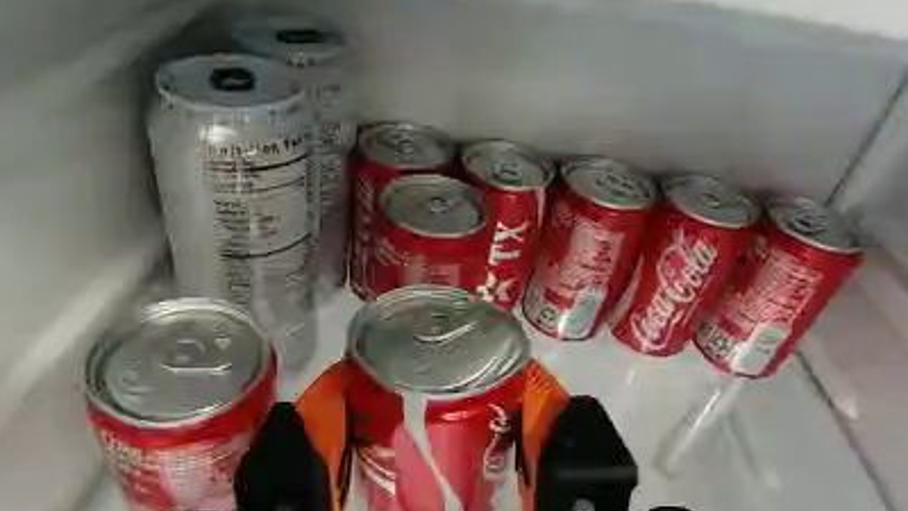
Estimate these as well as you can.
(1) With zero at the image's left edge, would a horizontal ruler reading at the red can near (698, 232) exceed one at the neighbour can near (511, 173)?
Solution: yes
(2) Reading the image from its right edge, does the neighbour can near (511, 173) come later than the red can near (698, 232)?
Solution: yes
